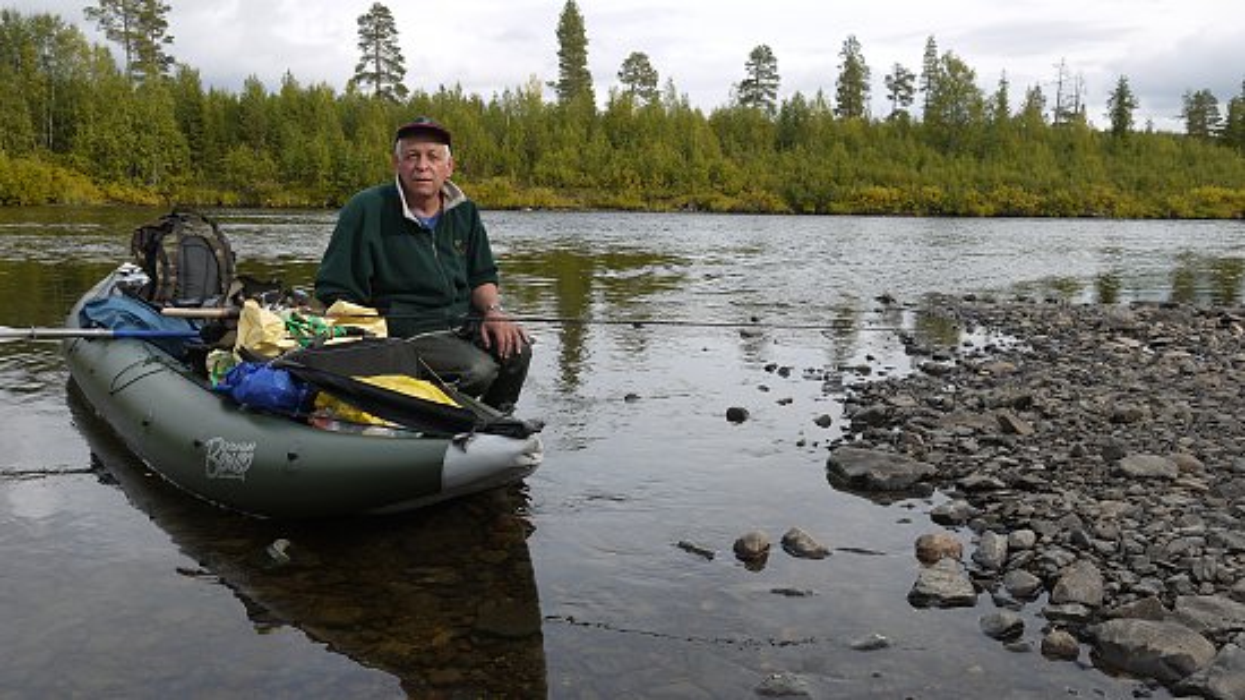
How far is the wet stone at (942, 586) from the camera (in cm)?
518.4
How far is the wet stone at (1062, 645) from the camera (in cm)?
453.9
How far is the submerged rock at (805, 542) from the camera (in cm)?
587.1
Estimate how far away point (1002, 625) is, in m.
4.754
